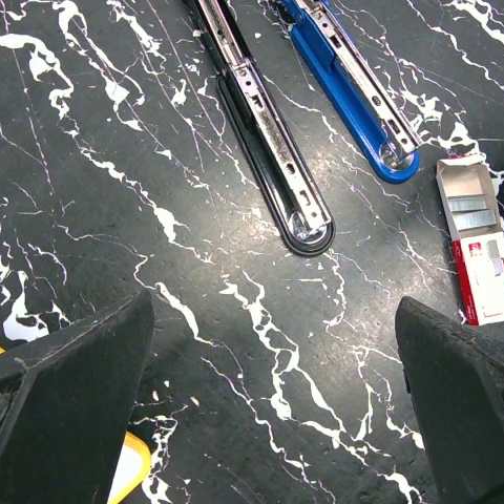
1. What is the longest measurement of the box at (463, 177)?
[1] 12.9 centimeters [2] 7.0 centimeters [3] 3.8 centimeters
1
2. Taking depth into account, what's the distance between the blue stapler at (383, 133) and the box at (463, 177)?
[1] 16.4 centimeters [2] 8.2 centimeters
2
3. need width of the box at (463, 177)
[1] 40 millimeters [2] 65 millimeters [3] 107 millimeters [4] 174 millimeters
1
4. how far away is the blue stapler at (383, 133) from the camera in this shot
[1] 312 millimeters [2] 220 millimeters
1
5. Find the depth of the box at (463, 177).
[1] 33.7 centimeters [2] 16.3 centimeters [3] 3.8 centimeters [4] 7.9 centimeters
1
